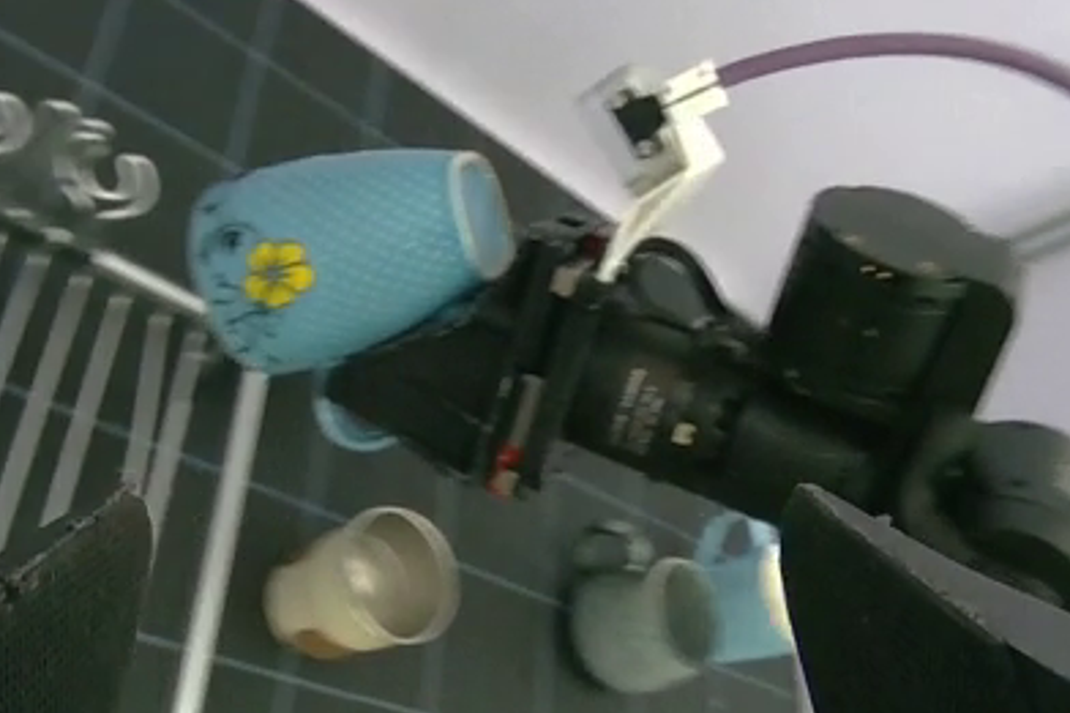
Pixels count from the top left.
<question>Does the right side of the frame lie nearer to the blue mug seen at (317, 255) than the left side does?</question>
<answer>no</answer>
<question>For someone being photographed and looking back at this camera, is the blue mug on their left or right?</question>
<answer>right</answer>
